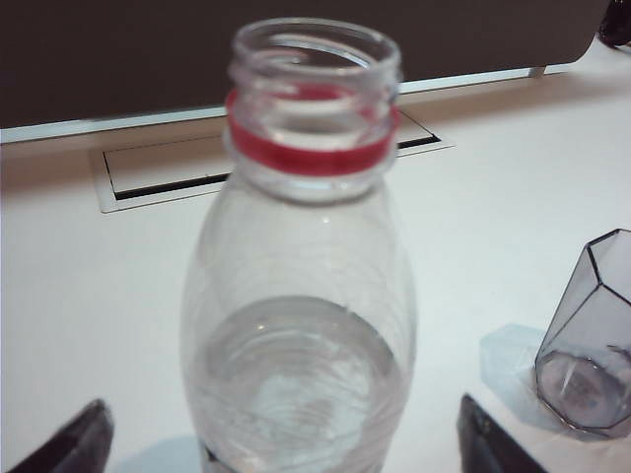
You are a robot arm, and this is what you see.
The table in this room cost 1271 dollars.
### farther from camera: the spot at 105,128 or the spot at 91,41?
spot at 105,128

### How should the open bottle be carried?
Keep it upright so nothing spills

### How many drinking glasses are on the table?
Just one

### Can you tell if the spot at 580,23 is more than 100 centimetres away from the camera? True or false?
false

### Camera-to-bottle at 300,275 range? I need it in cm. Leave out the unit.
35.2

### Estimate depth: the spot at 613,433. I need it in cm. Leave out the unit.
26.3

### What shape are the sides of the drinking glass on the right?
The glass has flat, angular facets with dark-looking edges.

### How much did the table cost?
The table cost 1271 dollars.

